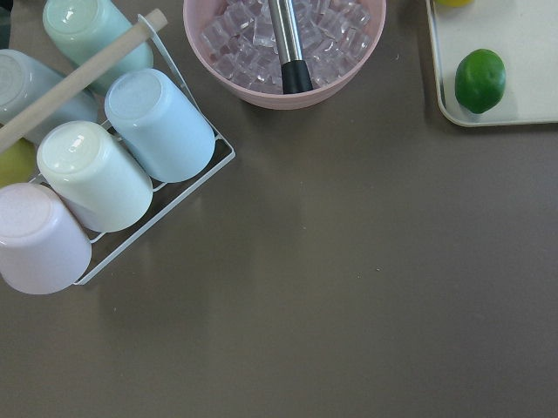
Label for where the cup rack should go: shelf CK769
Which of the surface at (415, 118) and the pink ice bowl at (253, 97) is at the greater distance from the camera? Answer in a sentence. Of the surface at (415, 118) and the pink ice bowl at (253, 97), the more remote from the camera is the surface at (415, 118).
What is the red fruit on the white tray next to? The fruit by the tray's left edge is green, not red.
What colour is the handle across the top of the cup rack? The handle is a light wooden beige.
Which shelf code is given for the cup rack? CK769
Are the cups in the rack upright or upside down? Upside down
